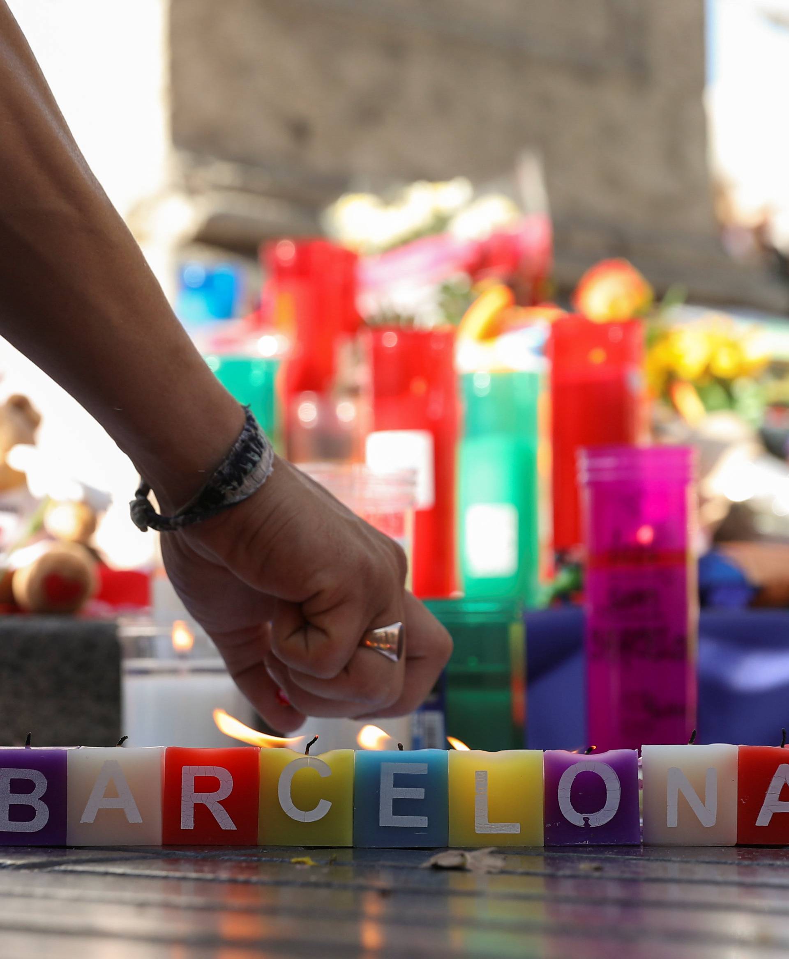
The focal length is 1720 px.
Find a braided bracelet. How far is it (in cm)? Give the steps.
Location: (219, 485)
Edge pixels: (142, 529), (273, 447)
Size in pixels = sqrt((273 - 142)^2 + (529 - 447)^2) = 155 px
Physical size ≈ 7.4 cm
Distance from the camera = focal length * physical size / size in pixels = 1720 * 7.4 / 155 = 82.1 cm
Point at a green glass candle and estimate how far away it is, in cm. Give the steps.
Location: (500, 485)
Edge pixels: (500, 597), (502, 372)
Size in pixels = sqrt((502 - 500)^2 + (597 - 372)^2) = 225 px
Physical size ≈ 16.6 cm
Distance from the camera = focal length * physical size / size in pixels = 1720 * 16.6 / 225 = 126.9 cm
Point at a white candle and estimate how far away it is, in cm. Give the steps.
Location: (690, 795)
Edge pixels: (689, 745), (691, 845)
Size in pixels = sqrt((691 - 689)^2 + (845 - 745)^2) = 100 px
Physical size ≈ 4.5 cm
Distance from the camera = focal length * physical size / size in pixels = 1720 * 4.5 / 100 = 77.4 cm
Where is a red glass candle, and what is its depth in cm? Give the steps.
Location: (418, 440)
Edge pixels: (405, 329), (439, 597)
Size in pixels = sqrt((439 - 405)^2 + (597 - 329)^2) = 270 px
Physical size ≈ 19.6 cm
Distance from the camera = focal length * physical size / size in pixels = 1720 * 19.6 / 270 = 124.9 cm
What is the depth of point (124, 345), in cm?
78.4
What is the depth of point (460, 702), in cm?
104.5
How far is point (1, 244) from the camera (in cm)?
75.4
